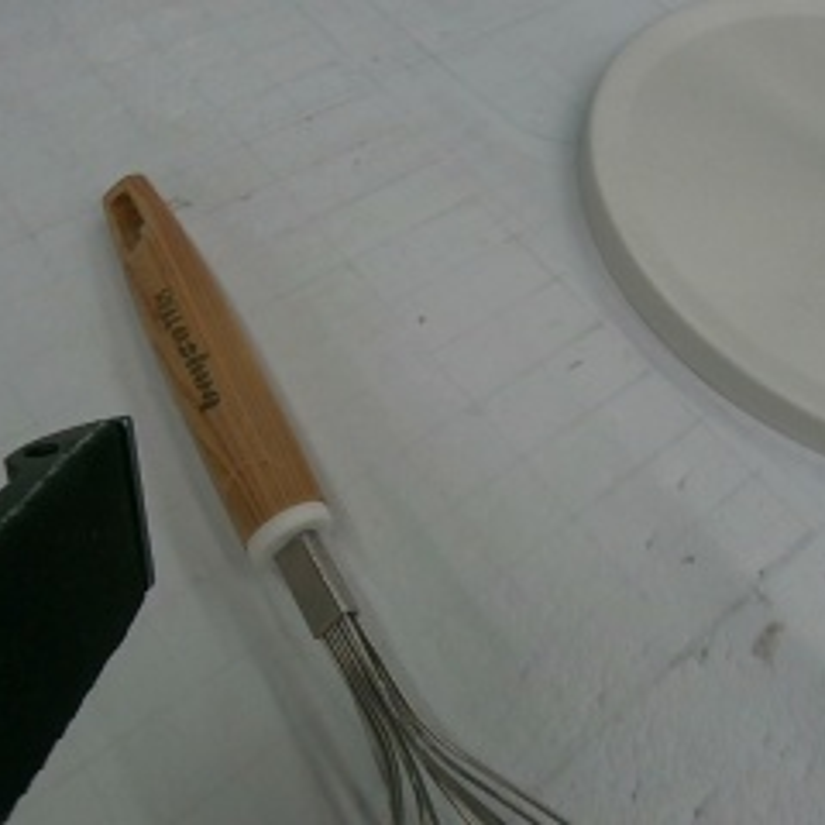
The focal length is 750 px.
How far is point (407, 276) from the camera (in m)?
0.21
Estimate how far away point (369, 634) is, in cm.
16.4
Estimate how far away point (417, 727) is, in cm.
15.4
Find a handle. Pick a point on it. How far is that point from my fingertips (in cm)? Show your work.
Where the fingertips would meet: pixel (477, 455), depth ≈ 11.2 cm
Handle: pixel (256, 458), depth ≈ 15.6 cm
Ahead = object depth − fingertip depth = 15.6 − 11.2 = 4.4 cm
Right of the fingertips ≈ -4.3 cm
Down from the fingertips ≈ 0.3 cm
Distance = √(ahead² + right² + down²) = √(4.4² + (-4.3)² + 0.3²) = 6.2 cm
